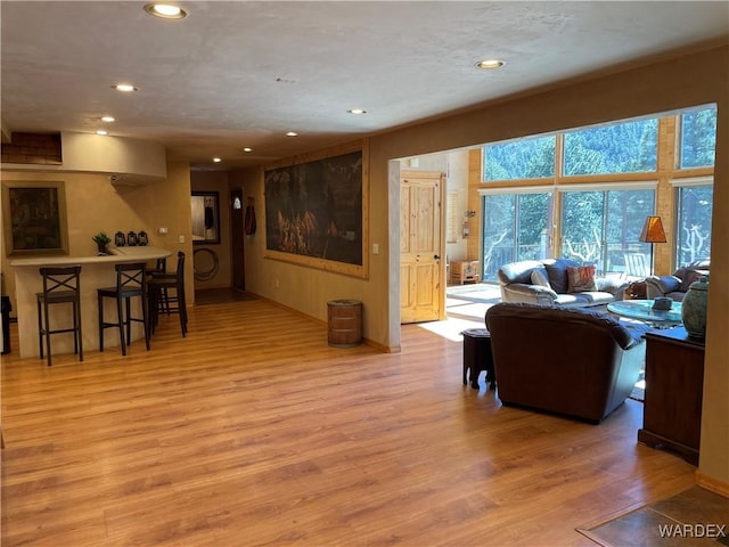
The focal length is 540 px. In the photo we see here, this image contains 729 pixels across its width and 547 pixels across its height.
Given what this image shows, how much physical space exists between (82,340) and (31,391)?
1329mm

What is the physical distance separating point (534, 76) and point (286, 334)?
4.62 meters

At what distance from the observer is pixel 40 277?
19.1ft

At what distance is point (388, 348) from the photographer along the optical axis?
612cm

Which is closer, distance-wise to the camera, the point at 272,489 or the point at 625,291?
the point at 272,489

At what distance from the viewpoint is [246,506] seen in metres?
2.88

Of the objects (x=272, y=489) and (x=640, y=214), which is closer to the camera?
(x=272, y=489)

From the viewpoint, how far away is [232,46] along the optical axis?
290 centimetres

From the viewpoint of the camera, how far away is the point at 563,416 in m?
4.07

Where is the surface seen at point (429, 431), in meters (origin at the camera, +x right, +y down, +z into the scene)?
(0.47, 1.13, 3.86)

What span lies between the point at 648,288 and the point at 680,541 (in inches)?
238

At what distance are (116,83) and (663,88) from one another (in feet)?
11.6

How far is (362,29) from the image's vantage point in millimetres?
2645

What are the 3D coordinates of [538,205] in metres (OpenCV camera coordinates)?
(3.82, -1.49, 11.84)

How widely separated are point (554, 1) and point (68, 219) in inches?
283

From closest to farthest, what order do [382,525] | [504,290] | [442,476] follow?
[382,525]
[442,476]
[504,290]

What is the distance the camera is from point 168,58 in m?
3.14

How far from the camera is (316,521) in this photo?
8.97ft

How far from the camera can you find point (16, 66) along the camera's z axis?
329 cm

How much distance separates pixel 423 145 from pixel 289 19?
2.96m

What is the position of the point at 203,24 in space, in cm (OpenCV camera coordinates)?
(-77, -119, 258)

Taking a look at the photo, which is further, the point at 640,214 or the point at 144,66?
the point at 640,214

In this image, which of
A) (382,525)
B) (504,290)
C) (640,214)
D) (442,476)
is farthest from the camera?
(640,214)
